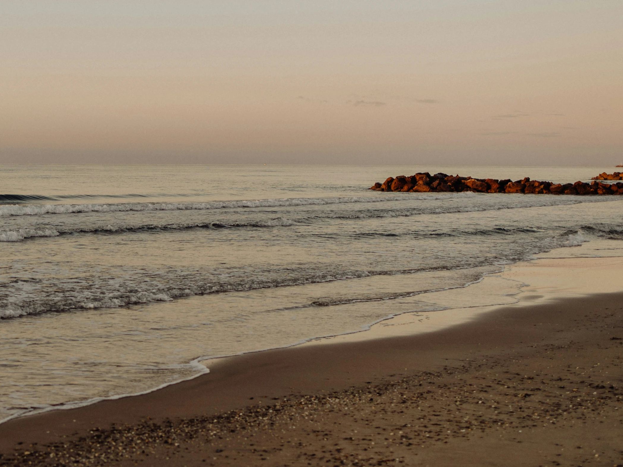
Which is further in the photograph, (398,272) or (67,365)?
(398,272)

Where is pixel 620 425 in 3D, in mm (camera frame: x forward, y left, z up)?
(4556, -2510, -1561)

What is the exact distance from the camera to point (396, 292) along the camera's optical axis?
11086 millimetres

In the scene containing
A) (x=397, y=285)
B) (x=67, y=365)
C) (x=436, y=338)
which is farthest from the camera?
(x=397, y=285)

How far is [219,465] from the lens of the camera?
380 centimetres

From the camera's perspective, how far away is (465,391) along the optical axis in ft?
17.8

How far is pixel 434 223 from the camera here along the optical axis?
26434mm

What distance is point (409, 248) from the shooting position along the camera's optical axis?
17.9 metres

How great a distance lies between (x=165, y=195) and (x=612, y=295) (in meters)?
37.8

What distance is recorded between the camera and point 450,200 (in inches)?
1778

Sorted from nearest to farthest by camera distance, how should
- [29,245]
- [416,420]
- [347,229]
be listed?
[416,420]
[29,245]
[347,229]

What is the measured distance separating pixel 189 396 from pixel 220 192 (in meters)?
44.4

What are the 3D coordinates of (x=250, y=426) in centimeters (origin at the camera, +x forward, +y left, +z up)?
(452, 50, -157)

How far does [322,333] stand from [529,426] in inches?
148

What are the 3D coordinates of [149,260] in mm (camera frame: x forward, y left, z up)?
(14086, 4138, -693)

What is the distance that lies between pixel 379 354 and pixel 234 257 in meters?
8.47

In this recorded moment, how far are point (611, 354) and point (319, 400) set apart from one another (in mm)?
3943

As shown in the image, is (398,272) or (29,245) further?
(29,245)

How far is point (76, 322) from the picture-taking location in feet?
26.5

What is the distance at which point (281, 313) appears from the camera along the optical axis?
9048 millimetres

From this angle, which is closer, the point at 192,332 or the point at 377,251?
the point at 192,332

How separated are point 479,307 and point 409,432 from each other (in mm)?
5908

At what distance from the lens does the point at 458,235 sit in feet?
71.5
